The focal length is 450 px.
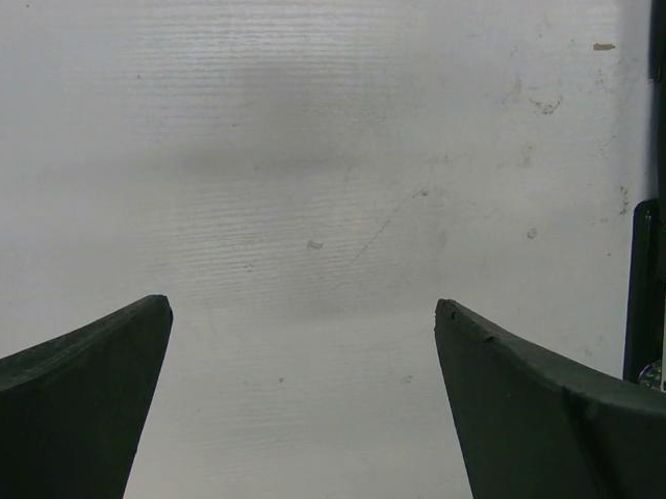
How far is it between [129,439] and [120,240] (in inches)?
6.45

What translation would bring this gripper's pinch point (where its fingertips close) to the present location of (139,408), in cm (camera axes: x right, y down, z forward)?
(-4.3, 2.5, -2.7)

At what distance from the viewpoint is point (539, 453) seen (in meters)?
0.080

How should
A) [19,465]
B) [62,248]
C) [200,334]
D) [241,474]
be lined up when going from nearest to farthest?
[19,465] < [62,248] < [200,334] < [241,474]

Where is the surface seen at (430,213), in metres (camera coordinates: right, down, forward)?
(0.058, -0.022, 0.273)

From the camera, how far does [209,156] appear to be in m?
0.245

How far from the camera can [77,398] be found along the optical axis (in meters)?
0.090

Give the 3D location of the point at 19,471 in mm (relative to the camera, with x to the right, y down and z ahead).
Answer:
(-53, 37, 72)

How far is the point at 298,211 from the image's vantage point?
0.860 ft

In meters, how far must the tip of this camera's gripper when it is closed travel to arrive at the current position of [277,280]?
0.129

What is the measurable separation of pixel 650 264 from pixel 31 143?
0.373 meters

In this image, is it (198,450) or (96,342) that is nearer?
(96,342)

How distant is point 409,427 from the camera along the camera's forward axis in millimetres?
330

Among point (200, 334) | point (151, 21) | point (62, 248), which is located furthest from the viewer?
point (200, 334)

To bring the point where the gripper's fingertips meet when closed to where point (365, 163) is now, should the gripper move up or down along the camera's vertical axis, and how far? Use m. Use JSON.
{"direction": "up", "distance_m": 0.067}

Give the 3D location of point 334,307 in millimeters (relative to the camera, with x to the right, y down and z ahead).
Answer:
(1, 37, 287)

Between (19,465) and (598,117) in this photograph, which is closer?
(19,465)

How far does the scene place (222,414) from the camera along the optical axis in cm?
30.5

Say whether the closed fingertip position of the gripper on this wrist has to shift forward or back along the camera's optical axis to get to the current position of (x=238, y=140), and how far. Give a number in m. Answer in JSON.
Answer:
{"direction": "forward", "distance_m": 0.095}

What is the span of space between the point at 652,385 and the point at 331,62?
1.035 feet

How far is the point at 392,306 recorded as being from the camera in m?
0.292

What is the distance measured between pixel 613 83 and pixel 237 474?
35.3 centimetres

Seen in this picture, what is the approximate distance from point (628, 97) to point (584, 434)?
264 mm

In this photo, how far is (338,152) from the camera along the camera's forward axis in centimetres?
25.3

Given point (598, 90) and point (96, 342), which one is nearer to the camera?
point (96, 342)

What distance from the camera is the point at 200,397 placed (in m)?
0.298

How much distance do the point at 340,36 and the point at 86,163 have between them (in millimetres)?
151
